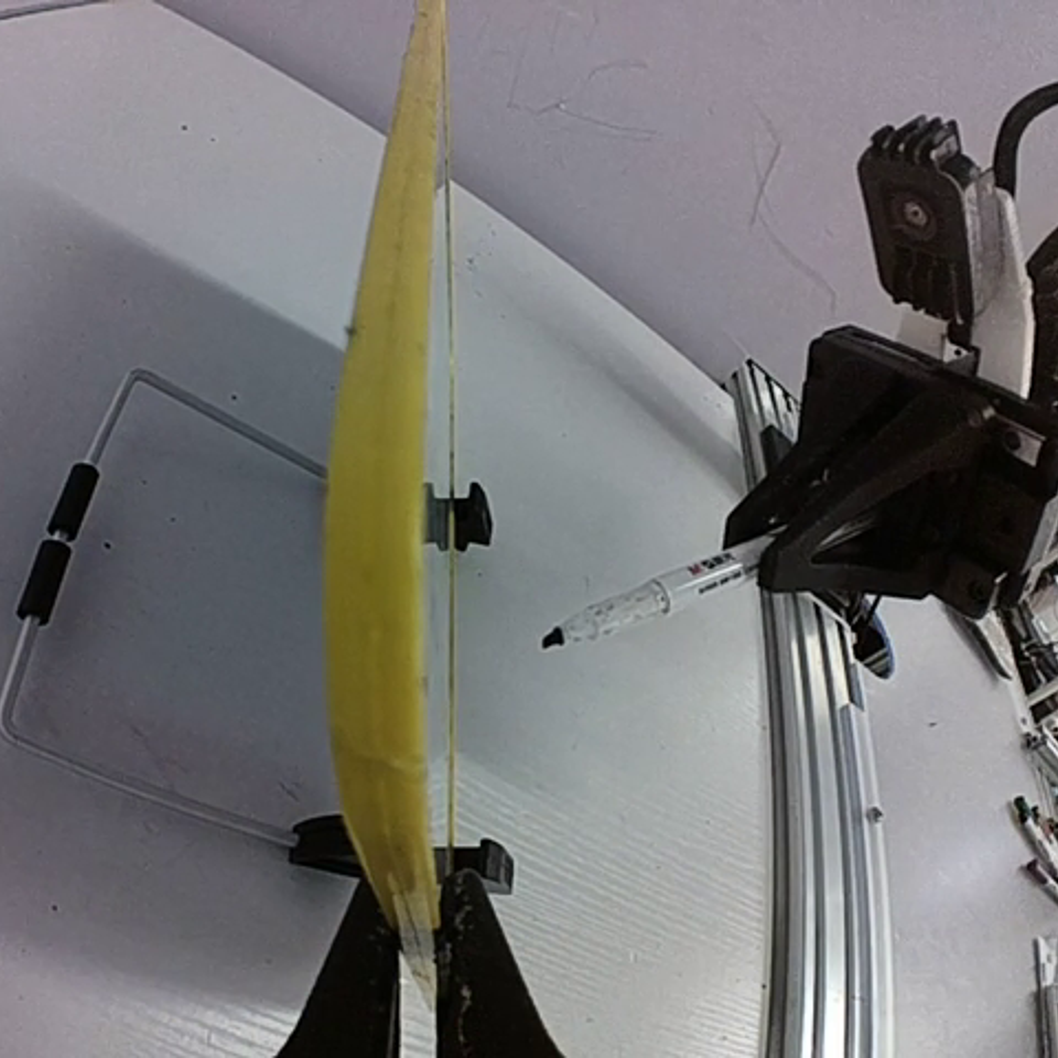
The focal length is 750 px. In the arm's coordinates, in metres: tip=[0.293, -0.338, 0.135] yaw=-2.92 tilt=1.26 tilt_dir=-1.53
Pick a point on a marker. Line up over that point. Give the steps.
Marker: at (668, 594)
Where the gripper would land: (193, 985)
Error right in the image: about 0.065 m
Error up in the image: about 0.078 m
Image right, in the arm's axes = (cos(yaw), sin(yaw)) = (cos(-2.92), sin(-2.92)) = (-0.976, -0.220)
Image up, in the arm's axes = (-sin(yaw), cos(yaw)) = (0.220, -0.976)
Move = error right * image right + error up * image up = 0.065 * (-0.976, -0.220) + 0.078 * (0.220, -0.976) = (-0.046, -0.090) m
Target = tip + move = (0.293, -0.338) + (-0.046, -0.090) = (0.247, -0.428) m
Distance to move = sqrt((-0.046)^2 + (-0.090)^2) = 0.101 m
Lined up before the move (within 0.02 m)? 0.101 >= 0.02, so no
